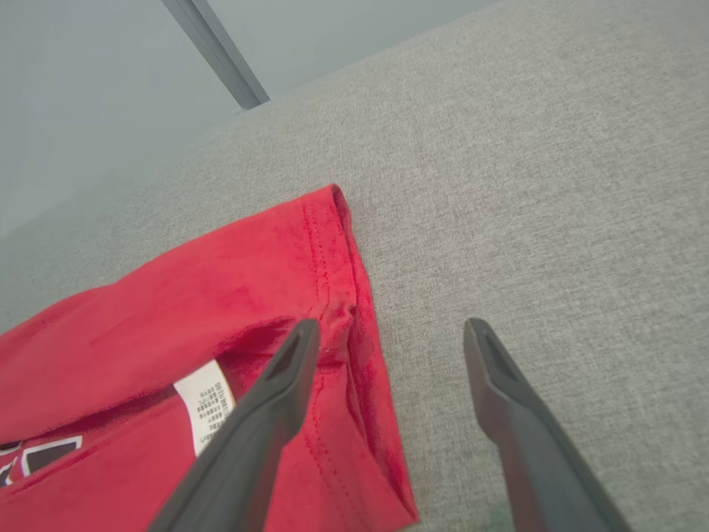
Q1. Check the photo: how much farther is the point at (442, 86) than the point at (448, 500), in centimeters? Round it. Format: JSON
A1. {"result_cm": 14}

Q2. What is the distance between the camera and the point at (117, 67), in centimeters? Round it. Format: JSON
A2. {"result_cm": 62}

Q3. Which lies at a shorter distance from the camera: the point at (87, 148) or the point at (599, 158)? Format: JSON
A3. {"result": "point at (599, 158)"}

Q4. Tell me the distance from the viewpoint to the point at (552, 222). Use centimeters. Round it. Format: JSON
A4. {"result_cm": 15}

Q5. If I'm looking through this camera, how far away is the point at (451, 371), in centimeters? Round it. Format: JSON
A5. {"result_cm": 13}

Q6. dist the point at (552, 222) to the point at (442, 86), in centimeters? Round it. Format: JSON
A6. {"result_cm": 14}

